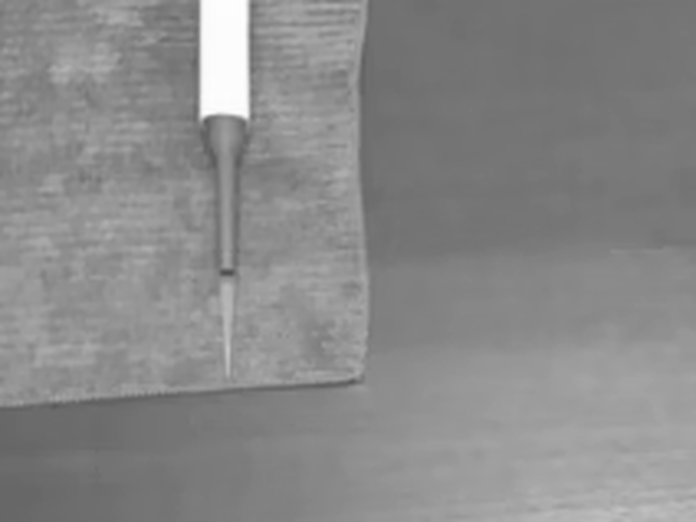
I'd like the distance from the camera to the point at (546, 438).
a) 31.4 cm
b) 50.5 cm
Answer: b
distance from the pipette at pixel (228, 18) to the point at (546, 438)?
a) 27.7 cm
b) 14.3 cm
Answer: a
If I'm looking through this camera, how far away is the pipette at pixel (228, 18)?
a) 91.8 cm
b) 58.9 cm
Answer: b
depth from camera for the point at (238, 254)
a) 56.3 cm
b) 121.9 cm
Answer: a
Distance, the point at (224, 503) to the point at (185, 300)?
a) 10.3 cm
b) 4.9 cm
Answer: a
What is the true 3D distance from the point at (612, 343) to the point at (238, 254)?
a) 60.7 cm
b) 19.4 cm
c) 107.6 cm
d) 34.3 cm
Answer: b
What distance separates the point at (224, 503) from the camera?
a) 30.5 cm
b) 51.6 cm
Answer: b
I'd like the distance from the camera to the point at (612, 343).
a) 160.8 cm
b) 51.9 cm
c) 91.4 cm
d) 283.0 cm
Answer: b
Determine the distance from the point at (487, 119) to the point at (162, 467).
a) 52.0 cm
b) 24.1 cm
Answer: b
